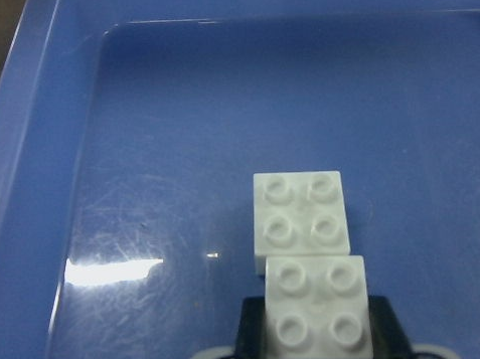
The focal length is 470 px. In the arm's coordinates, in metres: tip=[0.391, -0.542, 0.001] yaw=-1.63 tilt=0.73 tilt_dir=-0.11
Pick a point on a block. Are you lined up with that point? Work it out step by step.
Block: at (317, 324)
Going straight down, the gripper lands at: (316, 329)
Gap right in the picture ≈ -0.002 m
Gap up in the picture ≈ -0.005 m
Picture right, in the arm's axes = (cos(yaw), sin(yaw)) = (cos(-1.63), sin(-1.63)) = (-0.059, -0.998)
Picture up, in the arm's axes = (-sin(yaw), cos(yaw)) = (0.998, -0.059)
Move = gap right × picture right + gap up × picture up = -0.002 × (-0.059, -0.998) + (-0.005) × (0.998, -0.059) = (-0.005, 0.002) m
Goal = tip + move = (0.391, -0.542) + (-0.005, 0.002) = (0.386, -0.540) m
Length of the move = √((-0.005)² + 0.002²) = 0.005 m
Lined up (within 0.02 m)? 0.005 < 0.02, so yes
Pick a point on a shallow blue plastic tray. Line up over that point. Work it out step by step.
Shallow blue plastic tray: at (425, 67)
Going straight down, the gripper lands at: (316, 329)
Gap right in the picture ≈ 0.061 m
Gap up in the picture ≈ 0.124 m
Picture right, in the arm's axes = (cos(yaw), sin(yaw)) = (cos(-1.63), sin(-1.63)) = (-0.059, -0.998)
Picture up, in the arm's axes = (-sin(yaw), cos(yaw)) = (0.998, -0.059)
Move = gap right × picture right + gap up × picture up = 0.061 × (-0.059, -0.998) + 0.124 × (0.998, -0.059) = (0.120, -0.068) m
Goal = tip + move = (0.391, -0.542) + (0.120, -0.068) = (0.511, -0.610) m
Length of the move = √(0.120² + (-0.068)²) = 0.138 m
Lined up to begin with (within 0.02 m)? 0.138 ≥ 0.02, so no
